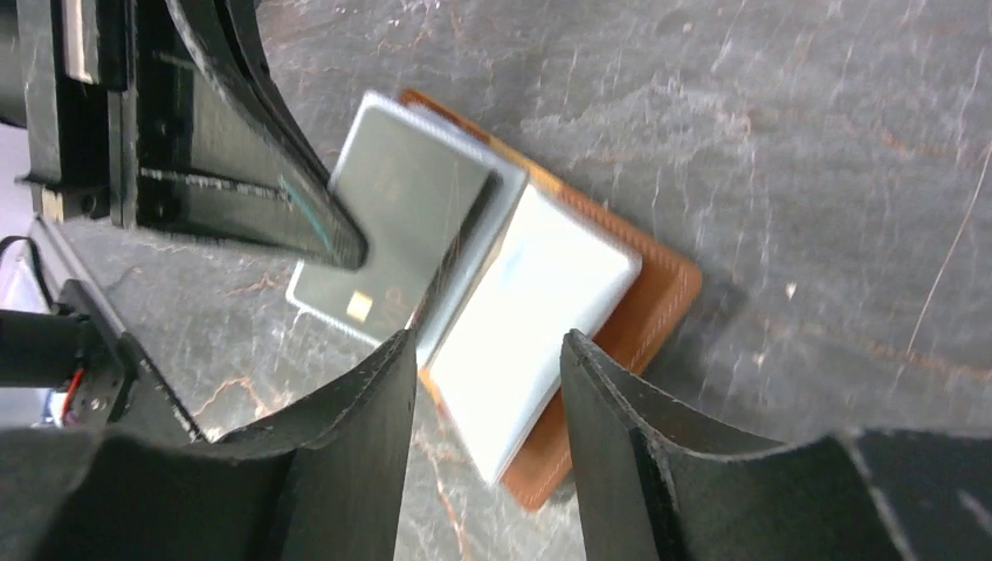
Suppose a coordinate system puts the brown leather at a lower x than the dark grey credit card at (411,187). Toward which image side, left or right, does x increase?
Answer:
Left
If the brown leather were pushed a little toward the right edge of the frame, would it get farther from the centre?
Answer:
Yes
